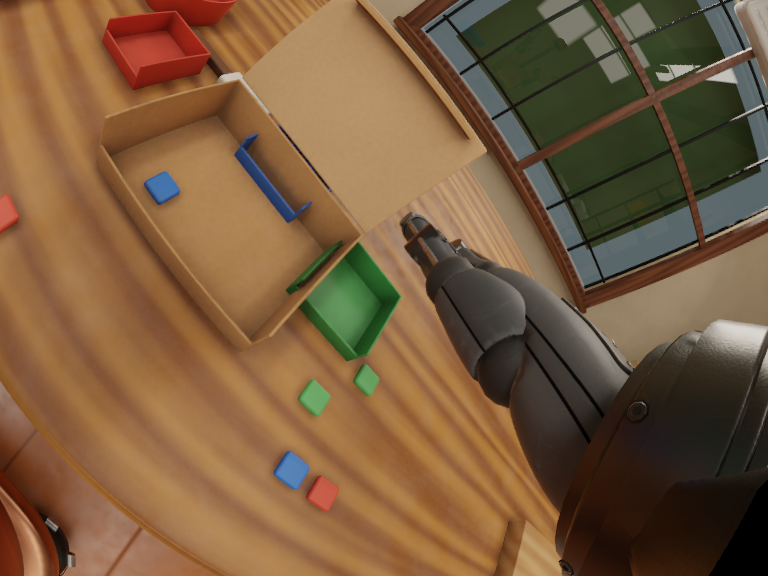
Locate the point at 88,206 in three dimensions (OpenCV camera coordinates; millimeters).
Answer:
(-243, -67, 203)

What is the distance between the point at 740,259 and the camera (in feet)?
4.419

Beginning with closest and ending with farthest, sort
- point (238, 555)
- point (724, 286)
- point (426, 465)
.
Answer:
1. point (238, 555)
2. point (426, 465)
3. point (724, 286)

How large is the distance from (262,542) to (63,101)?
44.0 cm

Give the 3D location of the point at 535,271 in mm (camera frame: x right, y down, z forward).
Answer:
(979, -107, 2075)

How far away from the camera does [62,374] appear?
0.519 feet

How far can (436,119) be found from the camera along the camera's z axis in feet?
0.973

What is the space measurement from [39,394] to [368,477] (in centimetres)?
30.8

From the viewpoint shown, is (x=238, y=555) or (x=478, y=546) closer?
(x=238, y=555)

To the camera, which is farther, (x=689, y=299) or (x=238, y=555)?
(x=689, y=299)

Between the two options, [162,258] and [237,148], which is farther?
[237,148]

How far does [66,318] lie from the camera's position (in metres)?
0.172

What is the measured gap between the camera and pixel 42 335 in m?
0.154

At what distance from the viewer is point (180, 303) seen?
0.812 ft

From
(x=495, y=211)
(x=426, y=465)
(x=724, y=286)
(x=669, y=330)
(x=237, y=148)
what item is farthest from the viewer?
(x=669, y=330)

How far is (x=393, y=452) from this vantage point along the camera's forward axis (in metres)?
0.357

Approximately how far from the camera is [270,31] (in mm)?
460

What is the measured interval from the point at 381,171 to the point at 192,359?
0.242m

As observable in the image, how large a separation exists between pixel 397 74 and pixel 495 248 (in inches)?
23.65

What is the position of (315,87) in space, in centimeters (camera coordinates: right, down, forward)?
(-6.7, -19.7, 29.4)

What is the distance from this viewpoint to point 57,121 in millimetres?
185

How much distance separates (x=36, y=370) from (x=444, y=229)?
62.7cm

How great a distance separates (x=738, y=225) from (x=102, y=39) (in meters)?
2.766
